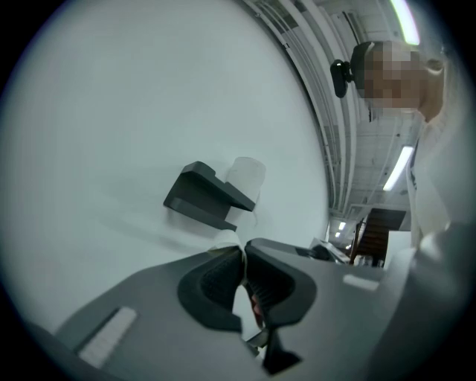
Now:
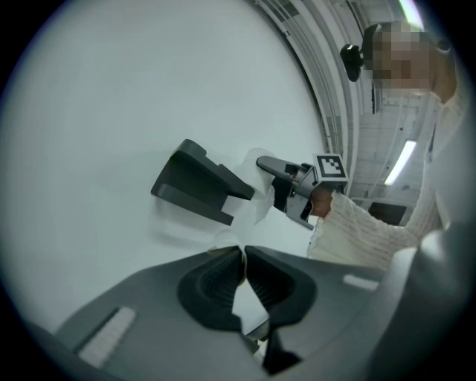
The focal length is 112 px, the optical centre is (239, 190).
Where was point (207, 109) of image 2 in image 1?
[212, 128]
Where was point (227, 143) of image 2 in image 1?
[231, 158]
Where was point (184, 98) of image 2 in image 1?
[192, 118]
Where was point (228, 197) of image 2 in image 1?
[231, 208]
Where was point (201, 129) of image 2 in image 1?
[208, 147]
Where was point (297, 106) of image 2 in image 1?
[295, 118]
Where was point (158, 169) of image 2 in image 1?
[169, 183]
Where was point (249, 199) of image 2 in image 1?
[250, 210]
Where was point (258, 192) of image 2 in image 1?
[258, 203]
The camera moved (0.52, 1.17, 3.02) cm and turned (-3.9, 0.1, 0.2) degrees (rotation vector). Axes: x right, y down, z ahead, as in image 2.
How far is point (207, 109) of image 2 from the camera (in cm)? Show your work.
Same point in image 1: (212, 128)
Lens distortion: too large to triangulate
Depth ≈ 23.1 cm
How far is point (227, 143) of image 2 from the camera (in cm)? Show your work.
Same point in image 1: (231, 158)
Lens distortion: small
Corrected for the turn = (231, 158) rotated by (3.9, -0.1, -0.2) degrees = (230, 150)
Shift in y = 150 − 143 = 7 px, too small to triangulate
Depth ≈ 28.3 cm
